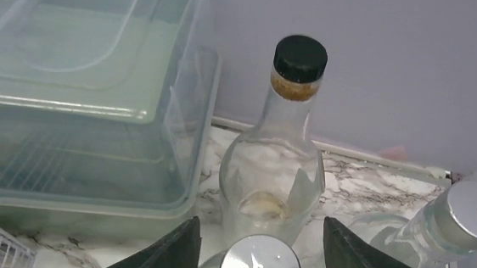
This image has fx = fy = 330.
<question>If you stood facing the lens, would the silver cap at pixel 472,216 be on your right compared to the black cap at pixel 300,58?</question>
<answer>no</answer>
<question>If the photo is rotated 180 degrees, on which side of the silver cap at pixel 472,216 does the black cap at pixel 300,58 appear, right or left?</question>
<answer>right</answer>
